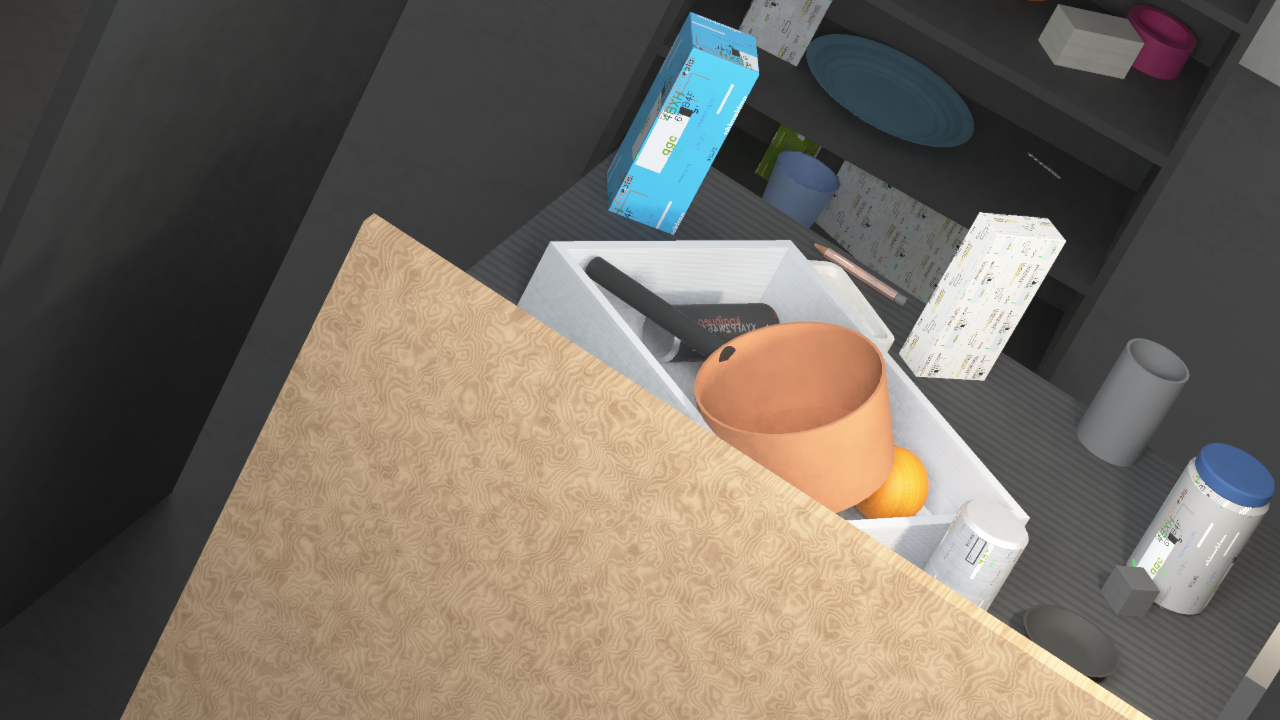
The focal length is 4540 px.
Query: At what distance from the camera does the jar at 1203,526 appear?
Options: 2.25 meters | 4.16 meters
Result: 4.16 meters
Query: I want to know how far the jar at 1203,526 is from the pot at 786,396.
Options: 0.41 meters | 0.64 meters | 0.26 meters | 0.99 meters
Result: 0.41 meters
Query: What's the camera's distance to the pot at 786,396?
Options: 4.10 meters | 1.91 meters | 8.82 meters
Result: 4.10 meters
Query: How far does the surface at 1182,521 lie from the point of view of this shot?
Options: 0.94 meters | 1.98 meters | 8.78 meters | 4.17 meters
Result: 4.17 meters
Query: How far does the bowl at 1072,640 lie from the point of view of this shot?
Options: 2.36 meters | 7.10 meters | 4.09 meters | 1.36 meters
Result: 4.09 meters
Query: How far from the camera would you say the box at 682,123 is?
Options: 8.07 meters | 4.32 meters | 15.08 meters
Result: 4.32 meters
